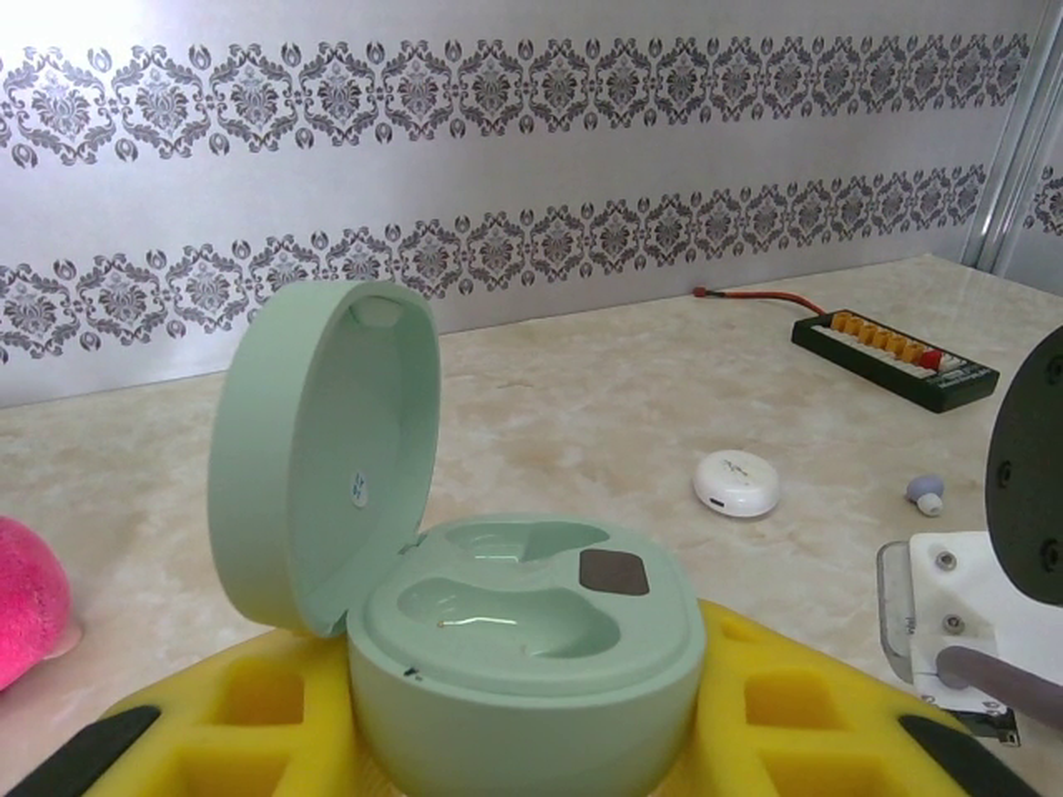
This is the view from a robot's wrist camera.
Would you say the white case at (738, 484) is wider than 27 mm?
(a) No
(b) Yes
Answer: b
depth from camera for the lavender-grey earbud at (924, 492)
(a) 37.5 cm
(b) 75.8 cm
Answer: a
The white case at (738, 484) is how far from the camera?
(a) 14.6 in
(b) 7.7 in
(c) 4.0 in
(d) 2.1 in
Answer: a
